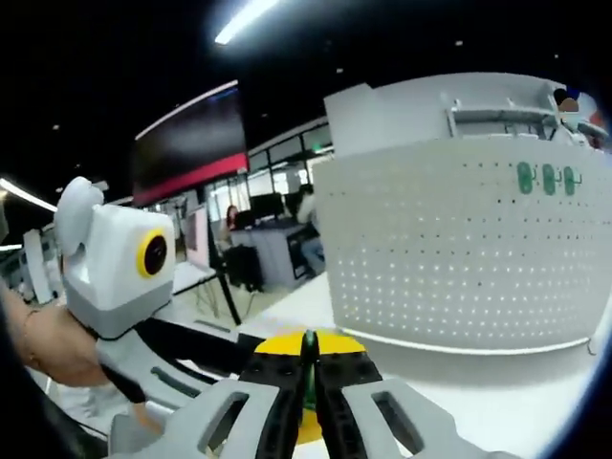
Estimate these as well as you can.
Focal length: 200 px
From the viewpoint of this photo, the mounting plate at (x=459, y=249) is 24.3 centimetres away.
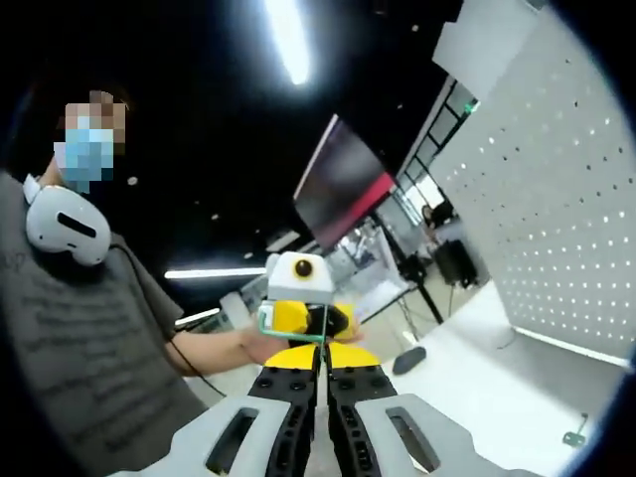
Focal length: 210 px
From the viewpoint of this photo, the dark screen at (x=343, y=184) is 77.5 centimetres away.
